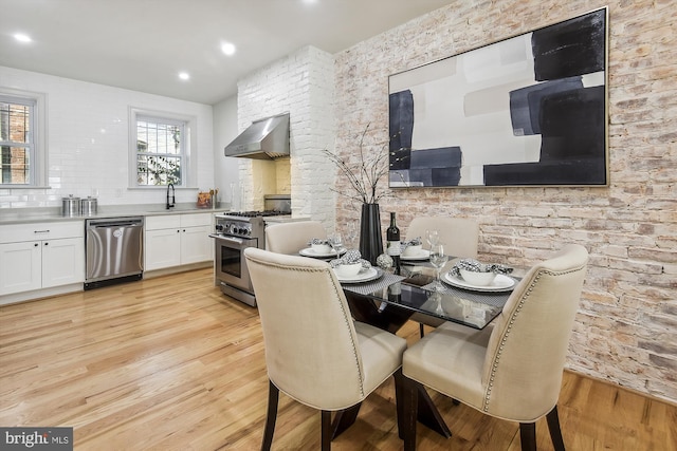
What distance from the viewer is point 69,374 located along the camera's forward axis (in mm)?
2131

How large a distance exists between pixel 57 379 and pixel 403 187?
9.43 ft

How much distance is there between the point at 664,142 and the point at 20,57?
5.73 metres

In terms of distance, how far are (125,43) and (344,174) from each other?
257 centimetres

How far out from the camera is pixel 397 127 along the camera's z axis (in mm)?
2988

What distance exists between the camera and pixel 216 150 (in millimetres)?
5527

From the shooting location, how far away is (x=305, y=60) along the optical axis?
3.46m

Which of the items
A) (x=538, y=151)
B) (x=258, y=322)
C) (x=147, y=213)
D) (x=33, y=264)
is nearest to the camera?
(x=538, y=151)

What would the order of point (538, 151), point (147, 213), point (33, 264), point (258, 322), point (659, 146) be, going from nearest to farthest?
point (659, 146)
point (538, 151)
point (258, 322)
point (33, 264)
point (147, 213)

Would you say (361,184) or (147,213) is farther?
(147,213)

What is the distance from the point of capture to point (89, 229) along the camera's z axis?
3.93m

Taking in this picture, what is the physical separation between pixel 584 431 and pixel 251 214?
3250 millimetres

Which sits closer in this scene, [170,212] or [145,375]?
[145,375]

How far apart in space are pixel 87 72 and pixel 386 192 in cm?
396

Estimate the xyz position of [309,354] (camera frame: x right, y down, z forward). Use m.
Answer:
(-0.10, 0.46, 1.16)

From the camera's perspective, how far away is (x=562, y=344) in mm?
1085

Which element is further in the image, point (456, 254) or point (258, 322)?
point (258, 322)

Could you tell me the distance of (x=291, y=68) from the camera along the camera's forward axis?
362cm

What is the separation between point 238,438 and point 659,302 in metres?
2.37

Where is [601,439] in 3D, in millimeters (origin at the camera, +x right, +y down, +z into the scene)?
(1235, 1009, 1537)

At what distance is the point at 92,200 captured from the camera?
433cm

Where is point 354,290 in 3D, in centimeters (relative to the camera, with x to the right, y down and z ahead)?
(7, 28, 139)

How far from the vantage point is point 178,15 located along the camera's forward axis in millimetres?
2793
